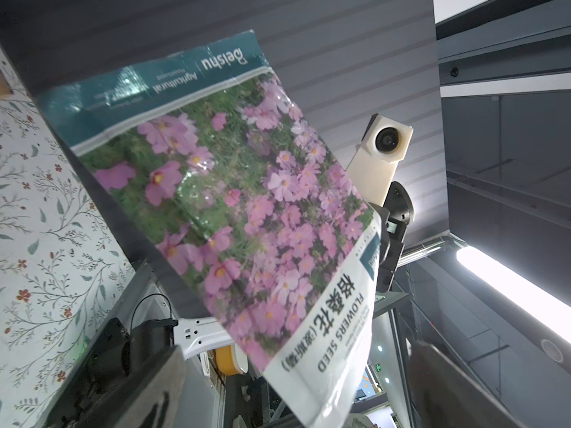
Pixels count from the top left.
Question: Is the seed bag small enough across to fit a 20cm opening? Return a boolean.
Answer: true

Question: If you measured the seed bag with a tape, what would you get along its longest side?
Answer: 16.2cm

